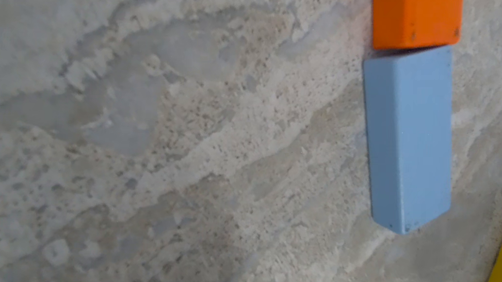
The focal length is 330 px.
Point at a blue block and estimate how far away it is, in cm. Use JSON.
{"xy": [409, 82], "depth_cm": 10.8}
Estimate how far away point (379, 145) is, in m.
0.118
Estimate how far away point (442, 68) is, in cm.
11.3
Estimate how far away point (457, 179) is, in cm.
15.4
